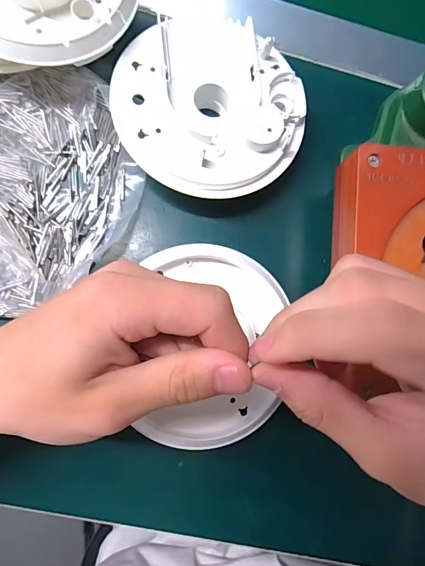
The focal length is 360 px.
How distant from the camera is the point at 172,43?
23.6 cm

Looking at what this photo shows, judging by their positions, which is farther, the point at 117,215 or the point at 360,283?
the point at 117,215

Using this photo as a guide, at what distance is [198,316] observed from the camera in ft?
0.43

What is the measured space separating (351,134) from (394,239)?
10.3 centimetres

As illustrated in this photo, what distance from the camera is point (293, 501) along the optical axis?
0.25 meters

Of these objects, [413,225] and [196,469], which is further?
[196,469]

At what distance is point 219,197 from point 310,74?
12.8cm

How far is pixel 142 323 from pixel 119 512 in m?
0.19

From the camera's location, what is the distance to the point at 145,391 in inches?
5.25

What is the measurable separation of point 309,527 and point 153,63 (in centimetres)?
32.4

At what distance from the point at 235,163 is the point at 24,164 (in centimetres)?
13.9

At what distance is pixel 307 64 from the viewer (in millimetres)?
275

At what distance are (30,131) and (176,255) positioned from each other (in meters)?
0.13

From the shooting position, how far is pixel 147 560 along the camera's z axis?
335 millimetres

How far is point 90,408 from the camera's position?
0.13m

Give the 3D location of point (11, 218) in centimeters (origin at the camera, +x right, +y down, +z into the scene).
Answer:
(-12.8, -4.1, 23.4)

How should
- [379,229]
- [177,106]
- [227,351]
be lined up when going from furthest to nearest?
[177,106] > [379,229] > [227,351]

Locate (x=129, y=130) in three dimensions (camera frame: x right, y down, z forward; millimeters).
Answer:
(-51, -94, 225)

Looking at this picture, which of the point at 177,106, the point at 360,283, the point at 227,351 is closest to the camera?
the point at 360,283

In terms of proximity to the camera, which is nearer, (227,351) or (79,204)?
(227,351)

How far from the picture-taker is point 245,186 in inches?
9.37

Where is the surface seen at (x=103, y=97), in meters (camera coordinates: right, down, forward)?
(-0.069, -0.117, 0.232)

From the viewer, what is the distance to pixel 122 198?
0.25 metres
